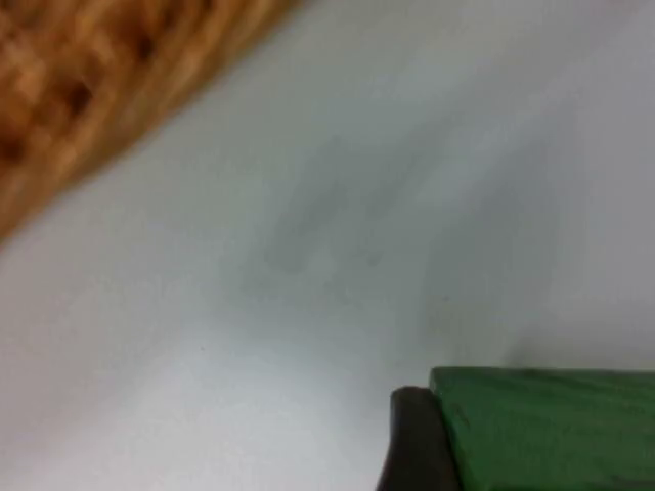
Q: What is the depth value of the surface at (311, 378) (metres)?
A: About 0.156 m.
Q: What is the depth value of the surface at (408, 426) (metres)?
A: About 0.099 m.
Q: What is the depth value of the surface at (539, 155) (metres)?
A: About 0.148 m.
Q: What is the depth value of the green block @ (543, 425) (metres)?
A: About 0.099 m.
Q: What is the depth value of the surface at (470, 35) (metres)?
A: About 0.144 m.
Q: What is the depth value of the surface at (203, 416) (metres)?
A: About 0.158 m.
